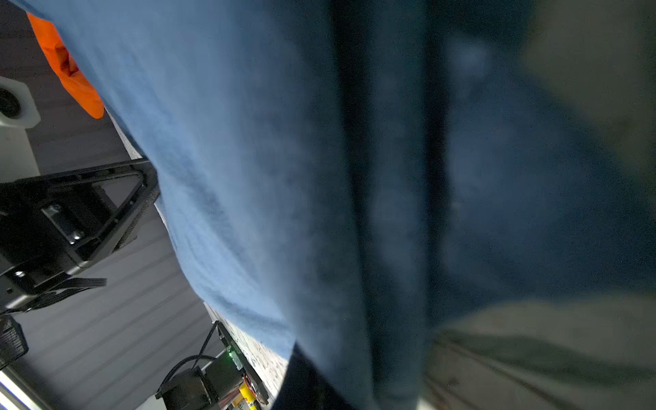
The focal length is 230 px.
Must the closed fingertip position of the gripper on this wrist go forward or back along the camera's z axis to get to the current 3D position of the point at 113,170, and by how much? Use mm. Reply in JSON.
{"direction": "forward", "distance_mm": 75}

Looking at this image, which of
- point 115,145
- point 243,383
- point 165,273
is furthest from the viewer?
point 165,273

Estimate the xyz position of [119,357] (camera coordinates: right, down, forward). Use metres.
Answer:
(-0.520, 0.392, 0.608)

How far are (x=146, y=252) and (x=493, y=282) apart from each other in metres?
0.762

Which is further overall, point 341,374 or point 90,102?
point 90,102

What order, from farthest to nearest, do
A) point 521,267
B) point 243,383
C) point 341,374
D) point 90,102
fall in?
point 243,383 → point 90,102 → point 341,374 → point 521,267

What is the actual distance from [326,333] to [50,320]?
78.1 cm

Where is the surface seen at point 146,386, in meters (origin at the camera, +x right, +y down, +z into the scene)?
(-0.488, 0.503, 0.659)

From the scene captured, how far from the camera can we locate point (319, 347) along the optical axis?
2.58 inches

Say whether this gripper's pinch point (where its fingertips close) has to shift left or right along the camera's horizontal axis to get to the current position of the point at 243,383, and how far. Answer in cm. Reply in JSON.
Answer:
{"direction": "left", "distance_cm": 14.9}

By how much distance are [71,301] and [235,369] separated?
1.377ft

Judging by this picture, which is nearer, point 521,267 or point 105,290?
point 521,267

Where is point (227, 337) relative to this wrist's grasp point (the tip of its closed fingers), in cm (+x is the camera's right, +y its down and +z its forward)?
(-19.7, 23.5, 41.7)

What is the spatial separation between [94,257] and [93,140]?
0.526 meters

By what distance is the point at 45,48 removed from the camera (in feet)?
1.032

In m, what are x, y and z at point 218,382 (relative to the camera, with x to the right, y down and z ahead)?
(-0.190, 0.332, 0.447)

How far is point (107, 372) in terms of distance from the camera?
595 millimetres

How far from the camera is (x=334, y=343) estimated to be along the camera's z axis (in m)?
0.063

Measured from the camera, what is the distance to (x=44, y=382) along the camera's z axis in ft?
1.709

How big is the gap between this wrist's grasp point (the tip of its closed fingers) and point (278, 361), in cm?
15.4

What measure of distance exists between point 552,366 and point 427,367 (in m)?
0.032

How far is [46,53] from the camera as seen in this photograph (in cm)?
32.0

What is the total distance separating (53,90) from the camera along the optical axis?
0.473 metres

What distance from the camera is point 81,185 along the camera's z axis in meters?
0.170

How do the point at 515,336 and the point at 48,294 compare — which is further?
the point at 48,294

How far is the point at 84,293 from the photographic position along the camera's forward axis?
21.43 inches

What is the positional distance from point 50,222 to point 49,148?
1.683ft
